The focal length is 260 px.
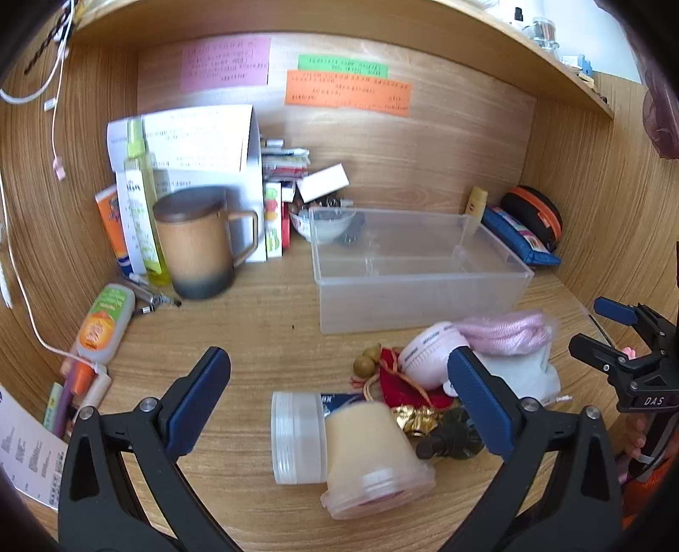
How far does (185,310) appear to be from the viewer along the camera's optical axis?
26.4 cm

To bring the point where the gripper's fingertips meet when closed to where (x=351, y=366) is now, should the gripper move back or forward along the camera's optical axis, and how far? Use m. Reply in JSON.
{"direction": "forward", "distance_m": 0.103}

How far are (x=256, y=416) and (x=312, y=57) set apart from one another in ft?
1.528

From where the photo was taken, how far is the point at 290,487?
137mm

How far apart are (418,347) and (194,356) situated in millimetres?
206

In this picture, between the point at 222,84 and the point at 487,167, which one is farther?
the point at 487,167

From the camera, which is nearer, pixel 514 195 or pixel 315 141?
pixel 315 141

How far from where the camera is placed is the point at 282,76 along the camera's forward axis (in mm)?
312

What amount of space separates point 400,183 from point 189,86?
16.32 inches

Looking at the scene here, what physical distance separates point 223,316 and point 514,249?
46.8cm

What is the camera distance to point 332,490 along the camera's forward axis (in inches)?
4.09

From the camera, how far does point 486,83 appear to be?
345mm

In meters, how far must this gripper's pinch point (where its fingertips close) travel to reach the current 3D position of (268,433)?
0.112

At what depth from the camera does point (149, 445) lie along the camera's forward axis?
0.044 metres

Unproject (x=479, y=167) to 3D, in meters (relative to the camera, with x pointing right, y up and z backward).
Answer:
(0.293, 0.224, -0.460)

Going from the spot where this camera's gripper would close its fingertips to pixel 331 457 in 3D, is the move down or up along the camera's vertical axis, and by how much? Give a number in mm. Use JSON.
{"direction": "down", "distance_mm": 69}

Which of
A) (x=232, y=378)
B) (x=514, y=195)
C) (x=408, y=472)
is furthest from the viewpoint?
(x=514, y=195)

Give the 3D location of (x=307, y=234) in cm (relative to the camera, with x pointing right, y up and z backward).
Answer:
(-4.9, 6.0, -38.6)

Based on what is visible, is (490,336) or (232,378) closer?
(490,336)

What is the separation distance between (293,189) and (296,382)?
243mm

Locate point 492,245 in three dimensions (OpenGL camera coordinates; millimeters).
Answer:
(216, 41, -324)

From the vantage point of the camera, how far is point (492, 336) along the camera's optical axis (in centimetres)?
18.3

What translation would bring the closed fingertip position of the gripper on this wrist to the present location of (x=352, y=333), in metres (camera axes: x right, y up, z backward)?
(0.014, -0.027, -0.138)

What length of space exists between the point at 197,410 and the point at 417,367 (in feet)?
0.536

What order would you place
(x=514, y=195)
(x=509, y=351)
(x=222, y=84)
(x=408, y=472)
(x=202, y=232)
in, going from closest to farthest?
1. (x=408, y=472)
2. (x=509, y=351)
3. (x=202, y=232)
4. (x=222, y=84)
5. (x=514, y=195)

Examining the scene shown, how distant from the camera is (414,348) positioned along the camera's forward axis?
0.637 ft

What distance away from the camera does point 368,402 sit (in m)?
0.154
